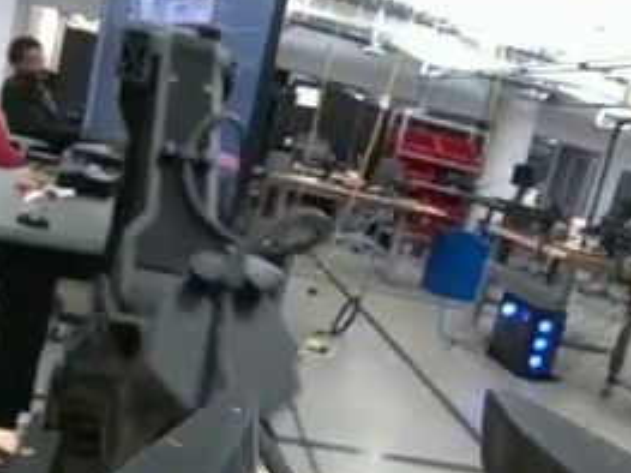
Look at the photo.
- the spot at 459,61 distance from the spot at 310,169 (m): 1.28
- farther from camera (the spot at 77,243 vs the spot at 317,320): spot at 317,320
- more remote of the spot at 627,421 and the spot at 310,169: spot at 310,169
- the spot at 459,61 depth from viewpoint (m): 5.57
